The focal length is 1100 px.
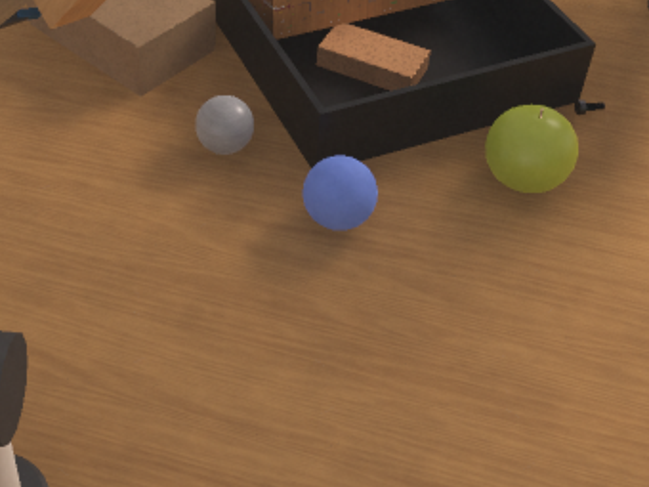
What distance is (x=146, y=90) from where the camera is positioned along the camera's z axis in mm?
1107

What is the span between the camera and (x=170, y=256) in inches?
37.96

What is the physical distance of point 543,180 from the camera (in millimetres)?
1011

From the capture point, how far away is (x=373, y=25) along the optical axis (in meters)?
1.21

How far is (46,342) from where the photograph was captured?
89.0cm

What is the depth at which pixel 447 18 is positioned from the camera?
123.2cm

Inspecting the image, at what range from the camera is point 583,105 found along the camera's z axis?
1126 millimetres

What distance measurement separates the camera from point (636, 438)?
0.88m

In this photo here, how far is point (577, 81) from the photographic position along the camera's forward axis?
3.694ft
